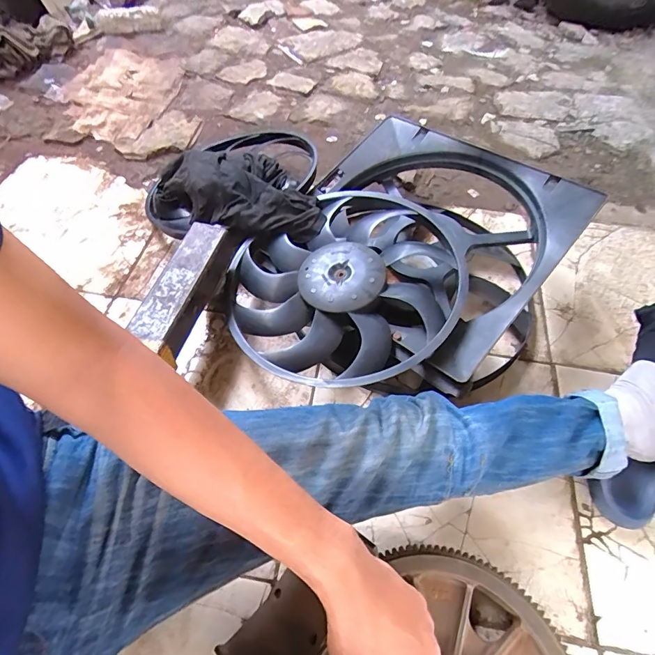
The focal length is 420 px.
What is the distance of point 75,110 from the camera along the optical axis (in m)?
1.086

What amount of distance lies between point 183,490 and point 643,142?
4.341 ft

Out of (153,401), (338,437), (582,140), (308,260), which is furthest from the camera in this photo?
(582,140)

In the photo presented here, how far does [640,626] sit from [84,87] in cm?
160.3

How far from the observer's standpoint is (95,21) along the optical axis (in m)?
1.322

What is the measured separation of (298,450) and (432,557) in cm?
26.7

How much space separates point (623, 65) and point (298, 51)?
101.5cm

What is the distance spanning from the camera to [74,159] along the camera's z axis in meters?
1.027

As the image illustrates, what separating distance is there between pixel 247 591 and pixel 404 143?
825 mm

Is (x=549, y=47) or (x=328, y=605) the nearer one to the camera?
(x=328, y=605)

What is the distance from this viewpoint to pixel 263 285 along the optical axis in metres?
0.745

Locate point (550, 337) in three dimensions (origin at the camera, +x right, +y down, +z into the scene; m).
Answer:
(0.411, 0.019, 0.774)

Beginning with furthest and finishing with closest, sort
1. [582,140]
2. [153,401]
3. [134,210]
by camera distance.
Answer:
[582,140] > [134,210] > [153,401]

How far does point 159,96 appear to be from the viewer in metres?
1.156

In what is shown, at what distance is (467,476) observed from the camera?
472 millimetres

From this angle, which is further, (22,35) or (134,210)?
(22,35)

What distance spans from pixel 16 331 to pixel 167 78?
4.150ft

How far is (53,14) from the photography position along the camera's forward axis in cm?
125.2

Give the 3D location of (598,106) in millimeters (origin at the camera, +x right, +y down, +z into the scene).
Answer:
(757, -615, 1170)

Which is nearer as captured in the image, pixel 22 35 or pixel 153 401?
pixel 153 401

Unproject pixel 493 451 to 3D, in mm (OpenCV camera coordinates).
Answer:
(195, 146, 491)

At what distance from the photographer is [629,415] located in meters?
0.582

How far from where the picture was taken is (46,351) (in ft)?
0.817
